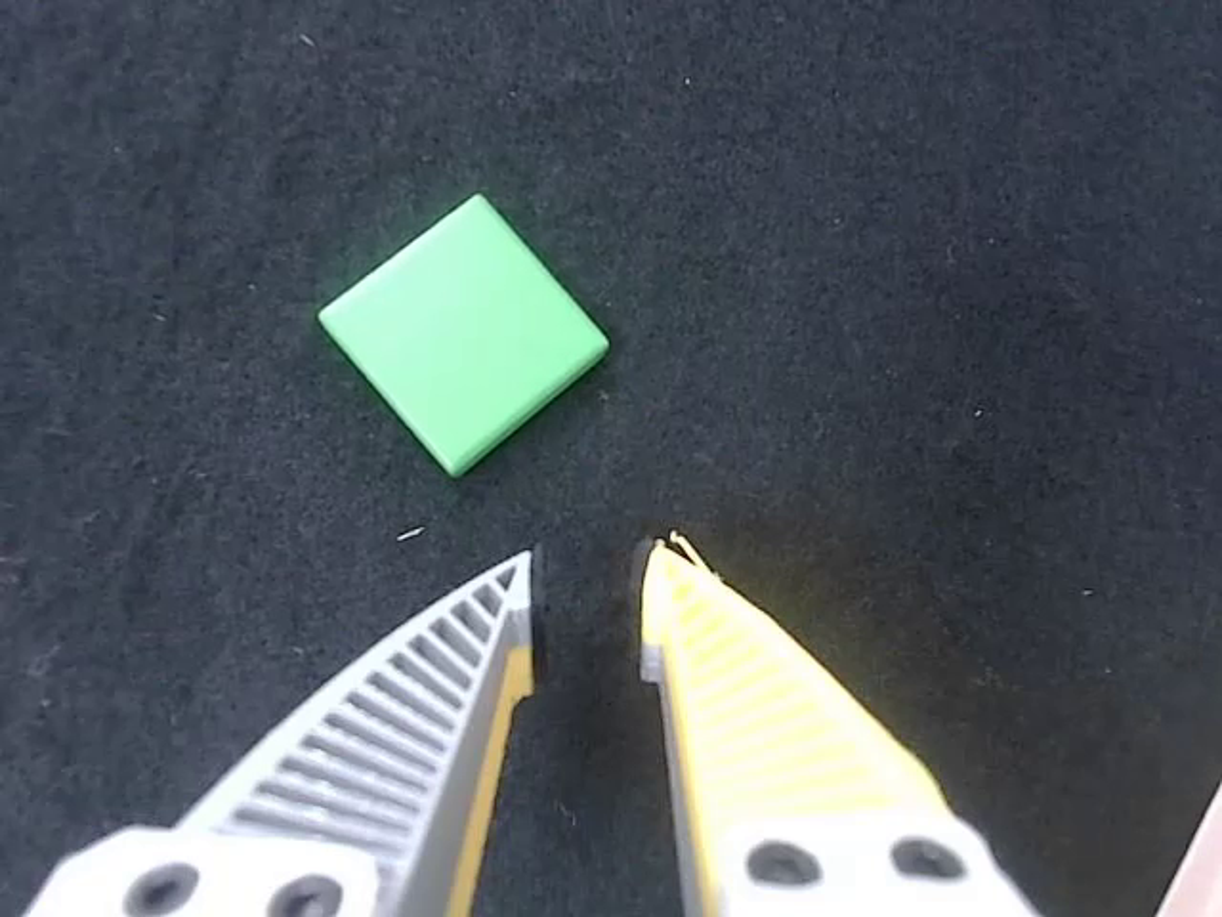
### Which side, right or left, should the arm veer to avoid clipping the black cloth at pixel 995,285?
(A) left (B) right
A

### Seen through the front of a slide of this image, which side holds the black cloth at pixel 995,285, left or right?
(A) left (B) right
B

